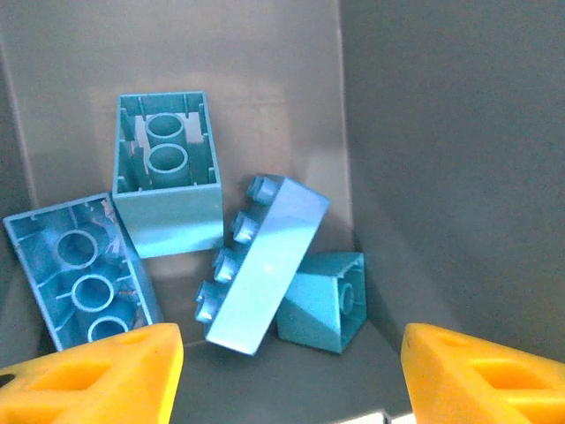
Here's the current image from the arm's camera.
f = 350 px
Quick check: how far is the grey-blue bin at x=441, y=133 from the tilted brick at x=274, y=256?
That's roughly 65mm.
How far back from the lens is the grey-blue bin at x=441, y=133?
Somewhere near 96mm.
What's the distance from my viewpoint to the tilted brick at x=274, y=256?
Around 121mm.
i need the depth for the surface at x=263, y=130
146mm from the camera.
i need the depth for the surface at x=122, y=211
103mm from the camera.
